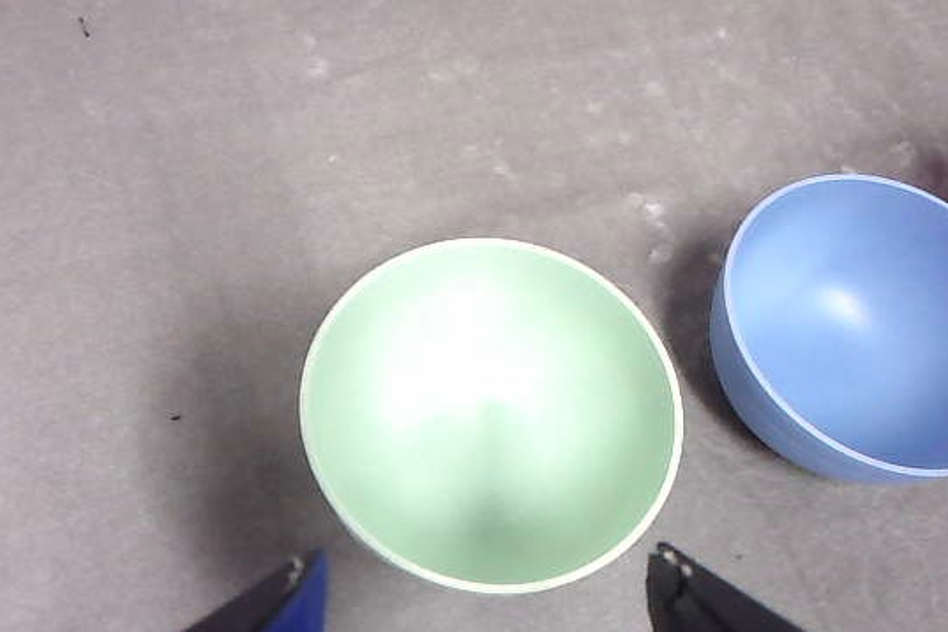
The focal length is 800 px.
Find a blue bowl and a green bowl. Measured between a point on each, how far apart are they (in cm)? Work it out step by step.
Blue bowl: pixel (878, 325), depth ≈ 41.9 cm
Green bowl: pixel (489, 396), depth ≈ 39.0 cm
Difference across the image ≈ 20.5 cm
Depth difference = 41.9 - 39.0 = 2.9 cm
Distance = √(difference across the image² + depth difference²) = √(20.5² + 2.9²) = 20.7 cm
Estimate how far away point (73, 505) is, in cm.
35.5
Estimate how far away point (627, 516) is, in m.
0.303
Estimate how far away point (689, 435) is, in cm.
40.3
